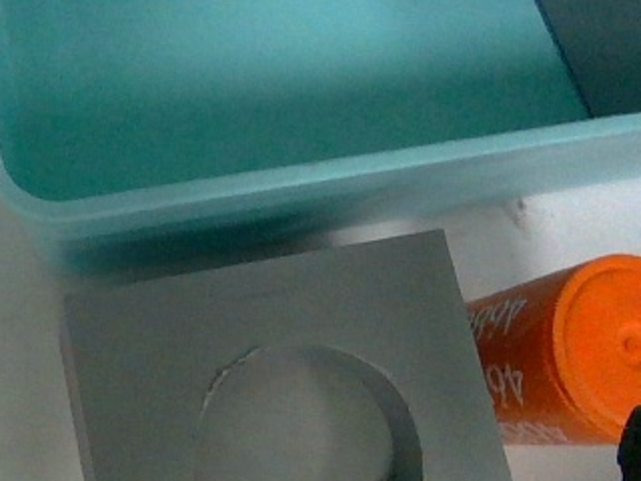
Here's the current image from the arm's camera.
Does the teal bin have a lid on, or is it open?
The teal bin is open at the top.

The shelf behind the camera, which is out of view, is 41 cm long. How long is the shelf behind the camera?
41 cm long

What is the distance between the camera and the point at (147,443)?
15.6 centimetres.

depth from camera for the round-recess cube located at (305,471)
17.0 centimetres.

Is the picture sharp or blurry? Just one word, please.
Blurry

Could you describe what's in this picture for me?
A teal plastic bin sits at the top of the view on a pale surface. Below it is a grey block with a round recess, and to the right is an orange cylindrical container with pale lettering. A bit of something black pokes in at the right edge.

